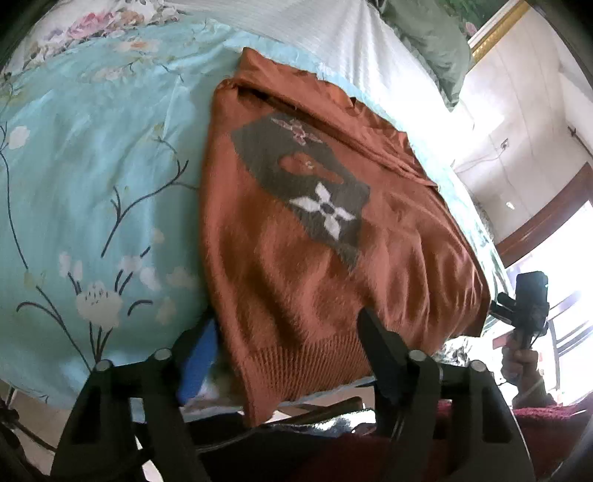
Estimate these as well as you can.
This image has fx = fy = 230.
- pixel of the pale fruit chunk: pale fruit chunk not visible
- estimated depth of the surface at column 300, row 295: 5.2 inches
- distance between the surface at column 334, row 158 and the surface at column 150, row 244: 8.5 inches
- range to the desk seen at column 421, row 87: can't see any desk
